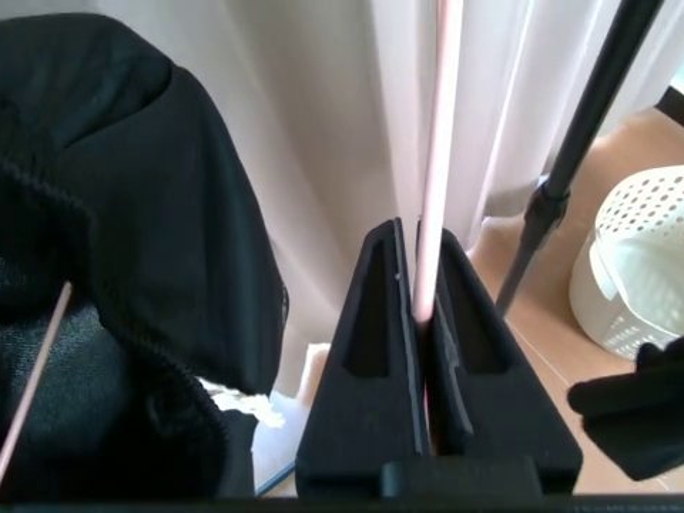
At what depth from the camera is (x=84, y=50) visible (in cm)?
25.6

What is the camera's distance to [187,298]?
31.7cm

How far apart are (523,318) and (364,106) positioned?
0.80 metres

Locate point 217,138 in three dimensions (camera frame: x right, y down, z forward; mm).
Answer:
(-86, -82, 334)

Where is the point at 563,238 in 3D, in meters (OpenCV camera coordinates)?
(0.606, -0.048, 1.237)

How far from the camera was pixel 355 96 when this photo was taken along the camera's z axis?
22.35 inches

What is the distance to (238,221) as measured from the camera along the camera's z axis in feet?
1.23

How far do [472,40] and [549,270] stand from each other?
76.0 cm

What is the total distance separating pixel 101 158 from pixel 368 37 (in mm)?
328

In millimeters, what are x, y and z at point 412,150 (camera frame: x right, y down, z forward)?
(105, -157, 689)

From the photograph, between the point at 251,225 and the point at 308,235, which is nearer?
the point at 251,225

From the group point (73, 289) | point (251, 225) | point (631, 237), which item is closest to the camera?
point (73, 289)

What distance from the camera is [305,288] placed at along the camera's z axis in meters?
0.83

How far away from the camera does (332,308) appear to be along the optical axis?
94.0cm

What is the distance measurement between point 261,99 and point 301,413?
2.675 feet

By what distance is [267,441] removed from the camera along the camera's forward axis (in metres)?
1.14

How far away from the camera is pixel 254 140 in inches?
22.03

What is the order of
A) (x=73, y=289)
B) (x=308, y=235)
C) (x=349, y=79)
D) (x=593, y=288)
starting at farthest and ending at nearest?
(x=593, y=288), (x=308, y=235), (x=349, y=79), (x=73, y=289)

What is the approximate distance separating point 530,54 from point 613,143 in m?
0.80

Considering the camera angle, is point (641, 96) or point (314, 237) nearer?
point (314, 237)

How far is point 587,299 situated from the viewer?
100.3 centimetres

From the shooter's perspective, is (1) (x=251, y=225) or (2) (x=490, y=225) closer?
(1) (x=251, y=225)

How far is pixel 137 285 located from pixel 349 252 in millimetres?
695
